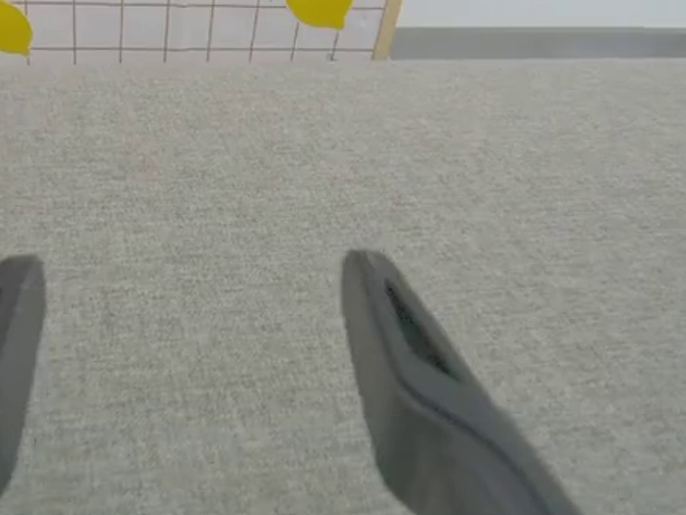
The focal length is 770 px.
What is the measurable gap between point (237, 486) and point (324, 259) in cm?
7.7

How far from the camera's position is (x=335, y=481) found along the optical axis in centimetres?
15.6

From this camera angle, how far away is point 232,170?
23.7cm

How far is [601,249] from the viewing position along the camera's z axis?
24.3 cm

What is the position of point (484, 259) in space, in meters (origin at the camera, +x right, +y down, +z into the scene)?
(0.038, 0.000, 0.226)

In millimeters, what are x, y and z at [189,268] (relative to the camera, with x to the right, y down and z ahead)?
(-40, 3, 196)

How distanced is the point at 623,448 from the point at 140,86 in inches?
7.62

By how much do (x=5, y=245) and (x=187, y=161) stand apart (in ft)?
0.226

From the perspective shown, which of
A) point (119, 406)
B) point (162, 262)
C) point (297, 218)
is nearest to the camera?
point (119, 406)

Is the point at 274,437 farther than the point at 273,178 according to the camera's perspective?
No

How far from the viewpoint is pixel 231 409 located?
0.163 metres

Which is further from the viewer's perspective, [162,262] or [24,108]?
[24,108]

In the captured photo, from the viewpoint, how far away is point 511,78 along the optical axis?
34.1 cm

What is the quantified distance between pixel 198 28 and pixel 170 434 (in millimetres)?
734

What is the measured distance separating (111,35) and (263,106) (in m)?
0.582

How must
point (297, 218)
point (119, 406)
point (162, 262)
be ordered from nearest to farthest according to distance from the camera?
point (119, 406), point (162, 262), point (297, 218)

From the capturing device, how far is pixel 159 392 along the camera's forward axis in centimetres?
16.3

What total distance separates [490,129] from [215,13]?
1.950 feet

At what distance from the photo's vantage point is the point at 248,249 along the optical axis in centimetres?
20.7

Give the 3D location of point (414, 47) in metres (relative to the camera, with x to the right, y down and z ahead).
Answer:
(0.101, -0.308, 1.149)

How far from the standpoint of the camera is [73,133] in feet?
0.785

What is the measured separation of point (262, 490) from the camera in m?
0.150

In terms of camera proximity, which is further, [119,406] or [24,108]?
[24,108]
